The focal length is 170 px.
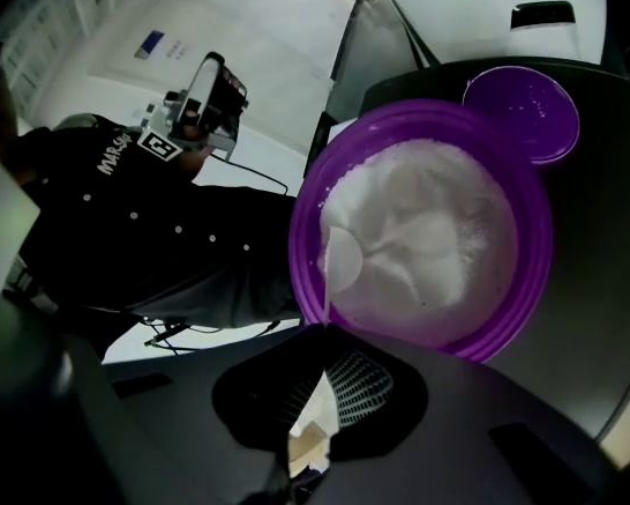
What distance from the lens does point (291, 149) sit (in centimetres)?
157.2

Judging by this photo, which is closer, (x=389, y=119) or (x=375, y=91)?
(x=389, y=119)

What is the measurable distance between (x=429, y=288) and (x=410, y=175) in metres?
0.080

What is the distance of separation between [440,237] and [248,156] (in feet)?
5.395

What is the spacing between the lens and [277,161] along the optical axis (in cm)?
153.0

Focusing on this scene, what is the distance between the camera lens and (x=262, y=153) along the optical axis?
1416 millimetres

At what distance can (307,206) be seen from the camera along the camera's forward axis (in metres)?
0.159

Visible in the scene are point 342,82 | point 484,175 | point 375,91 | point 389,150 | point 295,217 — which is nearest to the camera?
point 484,175

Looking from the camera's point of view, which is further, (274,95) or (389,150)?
(274,95)

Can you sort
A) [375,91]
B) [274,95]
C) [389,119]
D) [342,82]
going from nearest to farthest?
[389,119], [375,91], [274,95], [342,82]

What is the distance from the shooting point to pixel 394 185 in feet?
0.388

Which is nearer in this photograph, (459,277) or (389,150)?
(459,277)

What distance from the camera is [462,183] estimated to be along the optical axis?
3.34 inches

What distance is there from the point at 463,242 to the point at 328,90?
7.873ft

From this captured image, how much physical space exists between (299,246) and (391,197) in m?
0.092

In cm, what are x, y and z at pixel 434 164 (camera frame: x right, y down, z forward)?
(8.1, -5.9, 9.5)

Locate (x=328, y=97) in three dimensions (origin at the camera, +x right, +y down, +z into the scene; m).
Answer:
(0.132, -1.820, 1.613)

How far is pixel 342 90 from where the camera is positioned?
4.851 ft

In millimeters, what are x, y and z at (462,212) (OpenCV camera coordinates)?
(92, -24, 87)

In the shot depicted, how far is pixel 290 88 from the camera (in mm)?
1323

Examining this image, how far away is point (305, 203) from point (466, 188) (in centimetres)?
12.9

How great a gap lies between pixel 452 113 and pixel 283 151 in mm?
1763

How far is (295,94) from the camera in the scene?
1.382 metres
